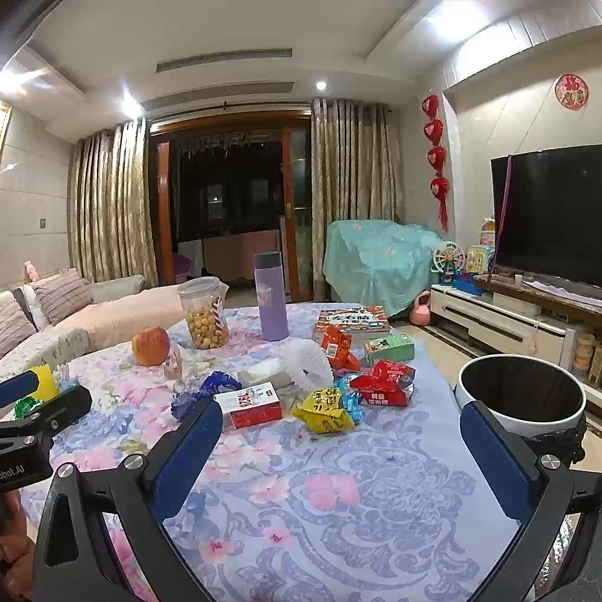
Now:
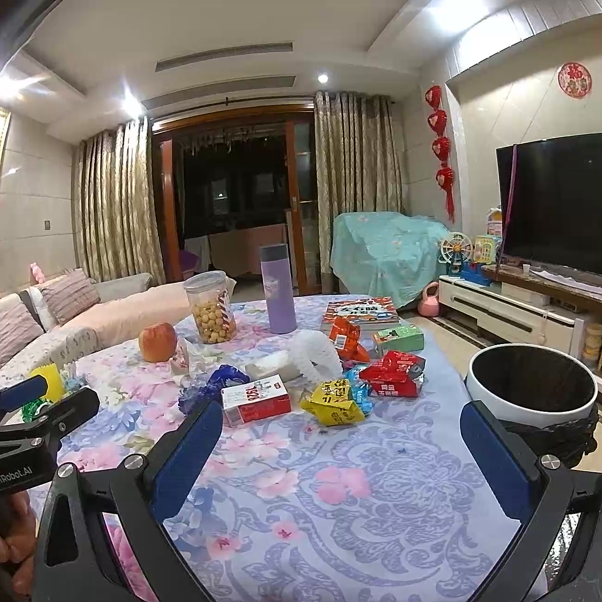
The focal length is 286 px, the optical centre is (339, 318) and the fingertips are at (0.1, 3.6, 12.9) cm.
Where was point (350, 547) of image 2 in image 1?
[340, 552]
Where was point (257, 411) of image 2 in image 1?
[249, 417]
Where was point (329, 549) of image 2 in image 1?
[320, 554]
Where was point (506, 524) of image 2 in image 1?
[493, 531]
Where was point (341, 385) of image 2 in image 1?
[332, 394]
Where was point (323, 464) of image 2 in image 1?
[314, 470]
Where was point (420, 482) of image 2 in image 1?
[409, 489]
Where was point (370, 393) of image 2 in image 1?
[360, 402]
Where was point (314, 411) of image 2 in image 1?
[306, 419]
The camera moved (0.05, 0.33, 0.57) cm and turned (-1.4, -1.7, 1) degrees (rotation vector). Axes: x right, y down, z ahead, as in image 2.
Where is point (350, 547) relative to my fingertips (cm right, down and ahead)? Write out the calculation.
Match in image 1: (340, 552)
Lens distortion: too large to triangulate
Depth by eye ≈ 16.6 cm
Right of the camera ≈ 0.8 cm
Down from the camera ≈ 17.5 cm
From the fingertips = (right, down, depth) - fingertips = (0.8, 17.5, 16.6) - (0.1, 3.6, 12.9) = (0.7, 13.9, 3.7) cm
Would closing now pinch that exact spot? no
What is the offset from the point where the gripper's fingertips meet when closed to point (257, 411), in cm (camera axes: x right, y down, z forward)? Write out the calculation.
Match in image 1: (249, 417)
Lens distortion: small
Corrected for the turn = (249, 417) rotated by (1.4, 1.7, -1) degrees = (261, 410)
Disparity in x = 261 - 257 = 4 px, too small to triangulate
Depth by eye ≈ 33.0 cm
Right of the camera ≈ -10.2 cm
Down from the camera ≈ 11.5 cm
From the fingertips = (right, down, depth) - fingertips = (-10.2, 11.5, 33.0) - (0.1, 3.6, 12.9) = (-10.3, 7.9, 20.1) cm
Would closing now pinch that exact spot? no
